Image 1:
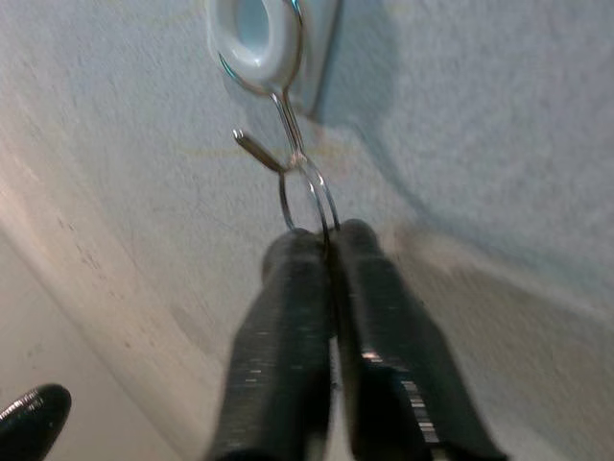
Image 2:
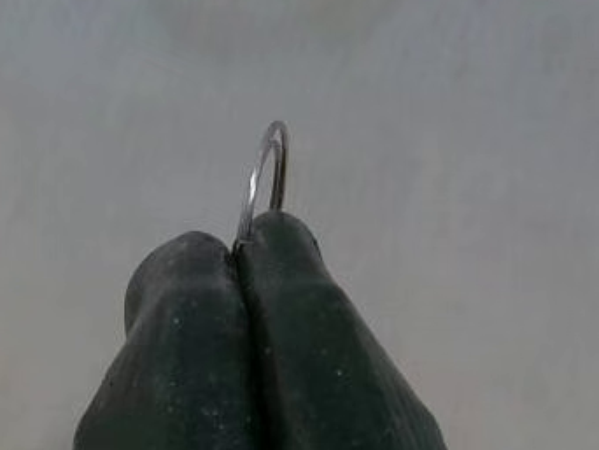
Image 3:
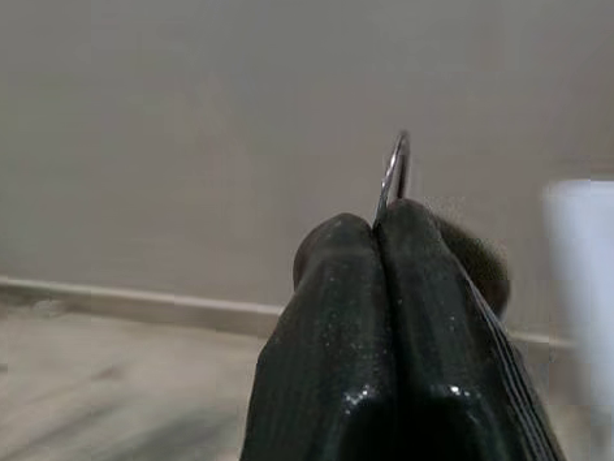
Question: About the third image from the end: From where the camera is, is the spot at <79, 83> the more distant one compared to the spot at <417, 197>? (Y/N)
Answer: Y

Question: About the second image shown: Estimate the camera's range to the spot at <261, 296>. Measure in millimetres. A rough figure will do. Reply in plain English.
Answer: The distance from the camera to the spot at <261, 296> comes out to 76 mm.

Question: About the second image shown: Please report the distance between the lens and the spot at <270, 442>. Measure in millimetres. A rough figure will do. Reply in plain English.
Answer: Along the camera's viewing axis, the spot at <270, 442> is 62 mm out.

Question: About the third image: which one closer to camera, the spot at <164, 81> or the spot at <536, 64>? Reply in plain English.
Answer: Of the spot at <164, 81> and the spot at <536, 64>, the camera is closer to the spot at <536, 64>.

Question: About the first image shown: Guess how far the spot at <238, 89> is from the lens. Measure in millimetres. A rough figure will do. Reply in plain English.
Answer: The picture puts the spot at <238, 89> at a depth of 128 mm.

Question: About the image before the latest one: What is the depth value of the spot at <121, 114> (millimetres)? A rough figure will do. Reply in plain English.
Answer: From where the picture was taken, the spot at <121, 114> is about 214 mm away.

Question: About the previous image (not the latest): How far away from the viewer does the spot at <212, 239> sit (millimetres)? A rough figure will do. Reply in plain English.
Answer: The camera is separated from the spot at <212, 239> by 99 mm.

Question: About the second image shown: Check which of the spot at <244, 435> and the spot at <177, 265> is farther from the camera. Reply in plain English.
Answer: Of the spot at <244, 435> and the spot at <177, 265>, the camera is farther from the spot at <177, 265>.

